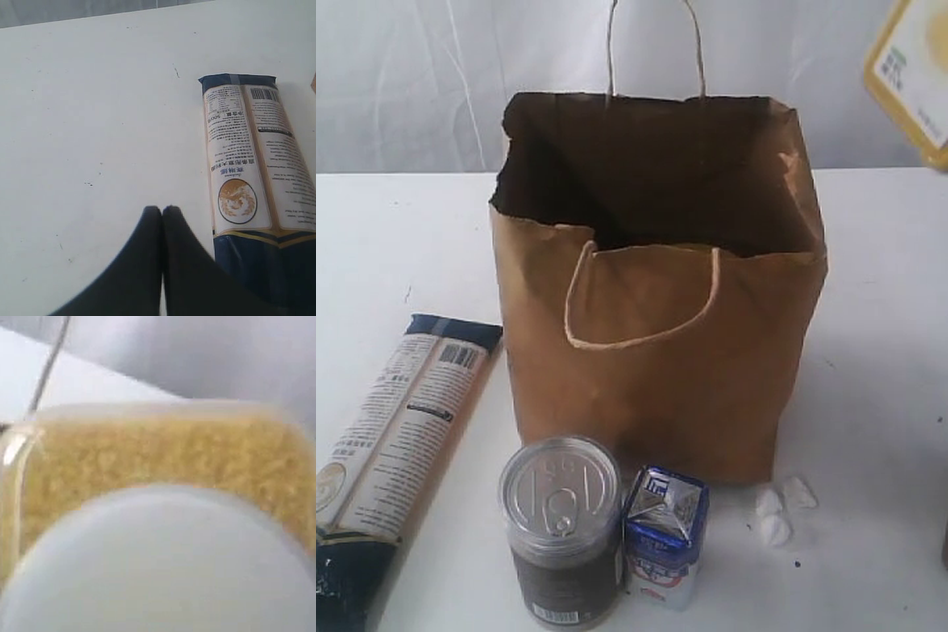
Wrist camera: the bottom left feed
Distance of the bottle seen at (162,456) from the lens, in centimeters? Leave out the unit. 9.8
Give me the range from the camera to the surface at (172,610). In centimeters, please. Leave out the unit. 7.9
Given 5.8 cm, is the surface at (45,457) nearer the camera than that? No.
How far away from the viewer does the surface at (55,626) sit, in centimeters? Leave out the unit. 7.7
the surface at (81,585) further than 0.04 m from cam Yes.
